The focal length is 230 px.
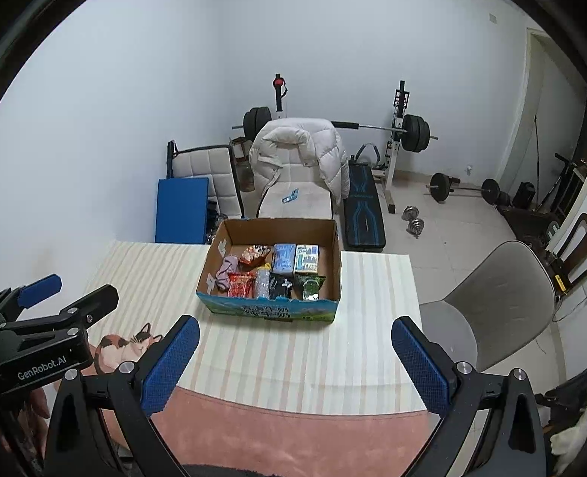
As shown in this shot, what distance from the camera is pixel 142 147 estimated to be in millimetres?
926

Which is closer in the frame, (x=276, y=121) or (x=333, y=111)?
(x=276, y=121)

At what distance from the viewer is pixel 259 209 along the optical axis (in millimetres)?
1386

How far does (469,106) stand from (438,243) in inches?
57.58

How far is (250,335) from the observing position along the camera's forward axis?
1.803ft

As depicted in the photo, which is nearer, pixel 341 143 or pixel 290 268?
pixel 290 268

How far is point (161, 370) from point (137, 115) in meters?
1.238

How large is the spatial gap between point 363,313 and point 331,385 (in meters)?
0.210

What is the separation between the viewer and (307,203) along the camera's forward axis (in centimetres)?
139.1

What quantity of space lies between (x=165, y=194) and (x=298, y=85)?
1445 millimetres

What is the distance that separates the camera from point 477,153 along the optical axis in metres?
1.824

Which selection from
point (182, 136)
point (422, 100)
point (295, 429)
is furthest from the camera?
point (422, 100)

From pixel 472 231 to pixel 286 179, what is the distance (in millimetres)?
1802

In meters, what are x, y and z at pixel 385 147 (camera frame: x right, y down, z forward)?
(0.911, -0.911, 2.039)

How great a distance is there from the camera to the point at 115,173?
781mm

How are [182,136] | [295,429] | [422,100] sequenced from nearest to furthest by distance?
1. [295,429]
2. [182,136]
3. [422,100]

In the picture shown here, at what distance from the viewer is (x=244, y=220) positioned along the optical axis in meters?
0.690

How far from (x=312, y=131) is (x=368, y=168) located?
3.033 ft

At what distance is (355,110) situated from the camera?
1820 mm

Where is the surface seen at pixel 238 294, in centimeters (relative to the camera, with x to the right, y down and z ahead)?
(-14.5, 14.7, 58.9)

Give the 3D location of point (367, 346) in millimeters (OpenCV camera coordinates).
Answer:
(184, 268, 508)

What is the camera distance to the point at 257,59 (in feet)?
5.045

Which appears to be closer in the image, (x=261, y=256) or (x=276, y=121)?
(x=261, y=256)
